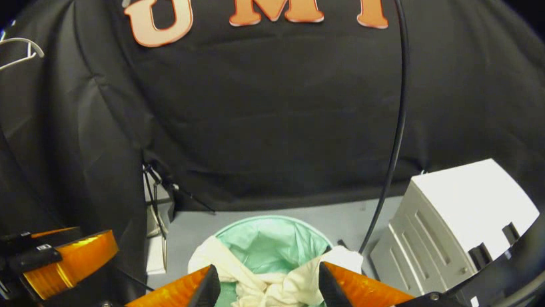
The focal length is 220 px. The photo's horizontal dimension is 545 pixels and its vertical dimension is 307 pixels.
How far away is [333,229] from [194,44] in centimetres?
123.5

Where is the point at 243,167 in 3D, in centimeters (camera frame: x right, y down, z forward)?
(-15.4, 8.2, 112.3)

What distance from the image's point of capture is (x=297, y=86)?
0.89 meters

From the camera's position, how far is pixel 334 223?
108.9cm

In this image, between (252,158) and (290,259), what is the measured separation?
603 mm

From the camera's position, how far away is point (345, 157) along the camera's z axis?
1092 millimetres

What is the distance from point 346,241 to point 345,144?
57.6 cm

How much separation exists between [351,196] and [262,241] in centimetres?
75.7

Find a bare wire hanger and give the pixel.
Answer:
[9,53]

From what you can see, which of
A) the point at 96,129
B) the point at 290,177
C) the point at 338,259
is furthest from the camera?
the point at 290,177

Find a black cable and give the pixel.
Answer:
(400, 125)

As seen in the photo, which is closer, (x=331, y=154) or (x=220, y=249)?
(x=220, y=249)

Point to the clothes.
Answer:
[268, 295]

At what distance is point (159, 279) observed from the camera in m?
0.84

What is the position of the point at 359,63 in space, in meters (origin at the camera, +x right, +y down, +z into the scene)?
(0.387, -0.462, 0.818)

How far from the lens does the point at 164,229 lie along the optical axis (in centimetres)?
112.5

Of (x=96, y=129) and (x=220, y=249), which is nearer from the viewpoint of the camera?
(x=220, y=249)

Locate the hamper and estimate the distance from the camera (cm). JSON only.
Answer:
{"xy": [268, 237], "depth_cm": 65.5}

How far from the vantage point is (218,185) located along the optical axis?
118.4 cm

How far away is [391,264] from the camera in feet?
2.19

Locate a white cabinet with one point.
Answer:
(463, 211)

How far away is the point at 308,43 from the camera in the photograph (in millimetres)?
778
